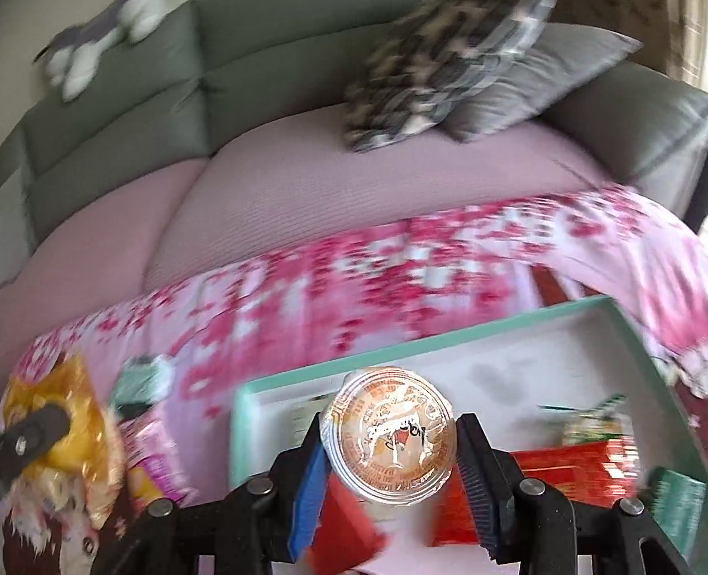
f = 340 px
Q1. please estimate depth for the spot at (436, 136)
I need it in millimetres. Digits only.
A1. 477

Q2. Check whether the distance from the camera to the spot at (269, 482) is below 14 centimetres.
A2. yes

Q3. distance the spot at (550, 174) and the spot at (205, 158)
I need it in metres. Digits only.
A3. 0.837

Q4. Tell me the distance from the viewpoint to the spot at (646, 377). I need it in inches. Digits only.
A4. 6.9

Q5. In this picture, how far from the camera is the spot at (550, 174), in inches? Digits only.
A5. 16.0

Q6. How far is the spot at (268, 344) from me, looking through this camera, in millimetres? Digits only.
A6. 286

